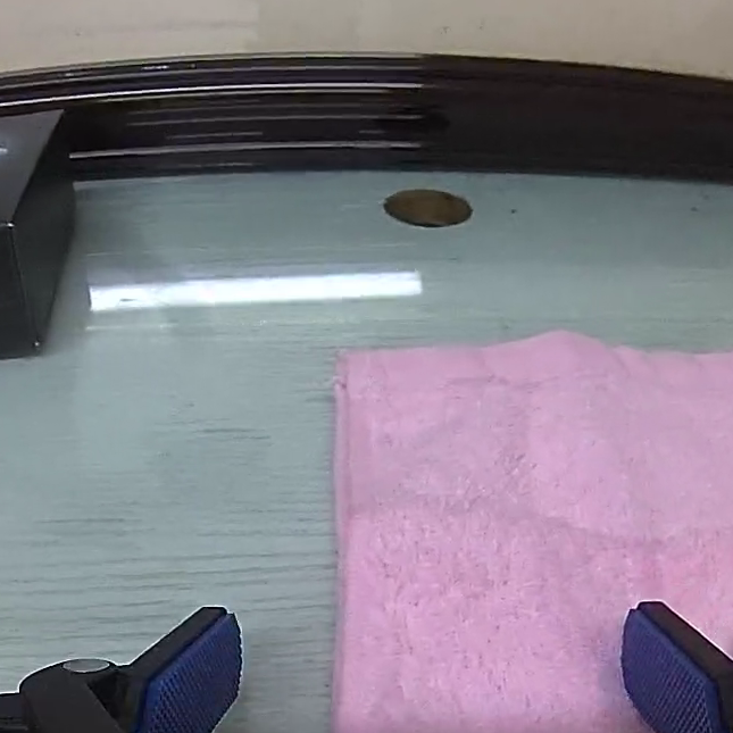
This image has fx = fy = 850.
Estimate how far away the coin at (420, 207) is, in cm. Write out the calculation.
Physical size ~ 3.6 cm
Endpoints: (383, 205), (471, 211)
Apparent size = sqrt((471 - 383)**2 + (211 - 205)**2) = 88 px
Depth = focal length * physical size / apparent size = 850 * 3.6 / 88 = 34.8 cm
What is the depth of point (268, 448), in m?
0.221
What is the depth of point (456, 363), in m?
0.244
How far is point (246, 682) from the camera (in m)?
0.167
